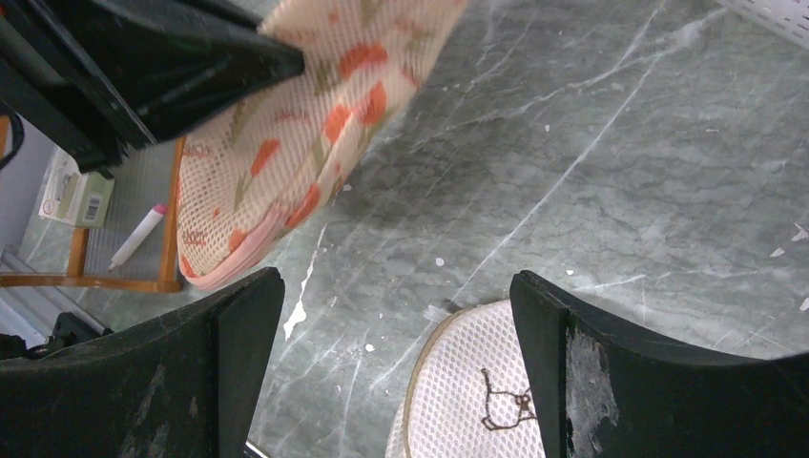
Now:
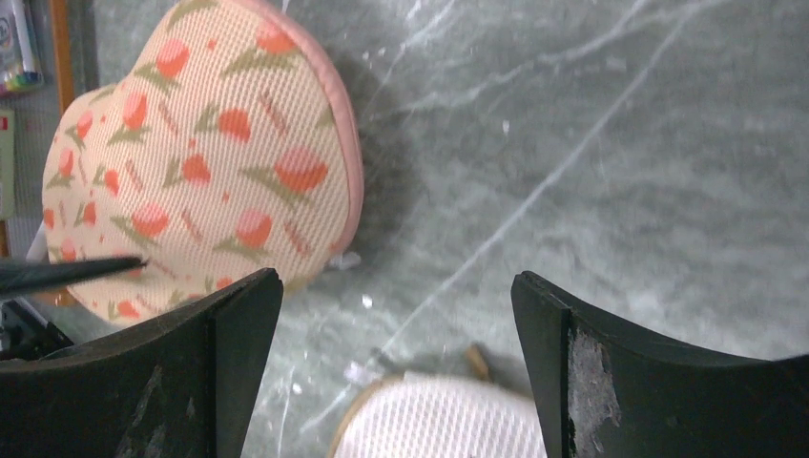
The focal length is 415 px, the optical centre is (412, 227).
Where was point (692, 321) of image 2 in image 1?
[684, 242]
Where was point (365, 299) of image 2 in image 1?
[438, 260]
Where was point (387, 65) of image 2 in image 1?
[461, 94]
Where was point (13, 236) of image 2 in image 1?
[94, 243]
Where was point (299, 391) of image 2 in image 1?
[371, 351]
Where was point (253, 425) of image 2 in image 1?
[320, 392]
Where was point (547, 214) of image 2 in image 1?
[579, 181]
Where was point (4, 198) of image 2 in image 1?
[99, 210]
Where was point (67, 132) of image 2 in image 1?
hidden
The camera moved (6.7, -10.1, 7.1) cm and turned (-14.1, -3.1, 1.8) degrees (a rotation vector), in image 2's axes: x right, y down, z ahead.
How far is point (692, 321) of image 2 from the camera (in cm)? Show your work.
Match in image 1: (684, 242)
Lens distortion: small
With the camera's turn undone = (684, 242) rotated by (14.1, 3.1, -1.8) degrees = (723, 127)
Disparity in y = 127 − 321 = -194 px
Pixels from centre = 127 − 227 = -100 px
Depth = (focal length × move down − pixels from centre × move ahead) ÷ disparity = (415 × (-10.1) − (-100) × 7.1) ÷ (-194) = (-4191.5 − (-710)) ÷ (-194) = -3481.5 ÷ (-194) = 17.9 cm
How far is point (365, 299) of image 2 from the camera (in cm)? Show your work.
Match in image 1: (438, 260)
Lens distortion: small
With the camera's turn undone = (438, 260) rotated by (14.1, 3.1, -1.8) degrees = (461, 156)
Disparity in y = 156 − 299 = -143 px
Pixels from centre = 156 − 227 = -71 px
Depth = (focal length × move down − pixels from centre × move ahead) ÷ disparity = (415 × (-10.1) − (-71) × 7.1) ÷ (-143) = (-4191.5 − (-504.1)) ÷ (-143) = -3687.4 ÷ (-143) = 25.8 cm
